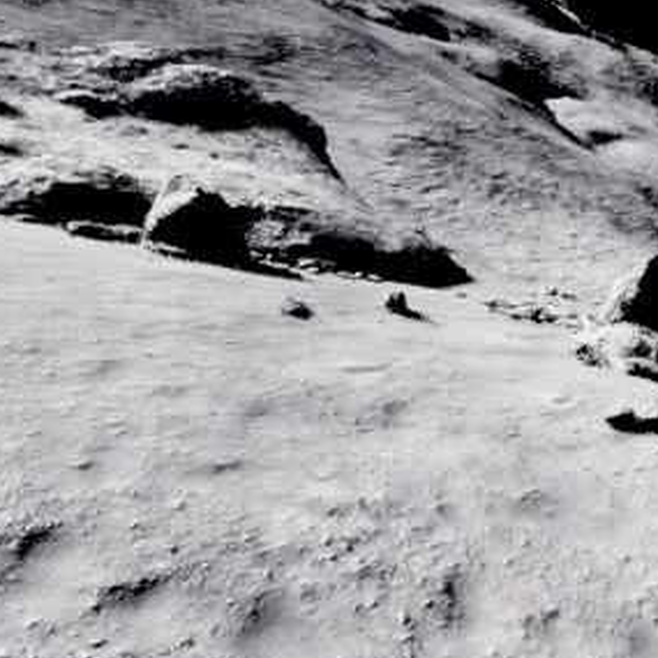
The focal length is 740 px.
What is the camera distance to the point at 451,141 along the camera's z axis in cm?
6957

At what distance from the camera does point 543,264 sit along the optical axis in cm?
4319

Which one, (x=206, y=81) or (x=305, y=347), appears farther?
(x=206, y=81)

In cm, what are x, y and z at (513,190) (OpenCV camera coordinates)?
(1603, -1178, 6177)

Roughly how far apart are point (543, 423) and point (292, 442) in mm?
4708

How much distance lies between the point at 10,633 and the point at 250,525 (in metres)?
2.53

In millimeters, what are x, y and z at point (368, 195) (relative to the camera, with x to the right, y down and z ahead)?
(3003, -8890, 50310)

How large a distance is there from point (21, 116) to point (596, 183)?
59.0 meters

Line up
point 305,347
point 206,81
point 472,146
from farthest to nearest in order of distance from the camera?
point 472,146 > point 206,81 > point 305,347

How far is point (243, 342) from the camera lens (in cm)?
1323

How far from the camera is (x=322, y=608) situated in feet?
23.8

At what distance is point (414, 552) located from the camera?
27.2 ft

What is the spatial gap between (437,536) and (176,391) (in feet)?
14.0

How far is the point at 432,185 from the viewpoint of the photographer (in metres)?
56.6

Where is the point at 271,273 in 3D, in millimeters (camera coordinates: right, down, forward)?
(-1407, -1491, 21223)

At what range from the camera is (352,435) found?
35.3 feet

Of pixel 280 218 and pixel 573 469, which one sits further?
pixel 280 218

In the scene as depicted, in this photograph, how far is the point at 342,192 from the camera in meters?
38.0

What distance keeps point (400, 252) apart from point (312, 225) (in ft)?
12.6

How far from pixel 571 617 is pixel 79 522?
5.21 meters

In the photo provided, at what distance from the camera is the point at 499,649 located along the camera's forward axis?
7146 mm

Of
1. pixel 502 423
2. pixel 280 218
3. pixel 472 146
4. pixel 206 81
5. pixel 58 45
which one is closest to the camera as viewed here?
pixel 502 423

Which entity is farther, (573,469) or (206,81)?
(206,81)
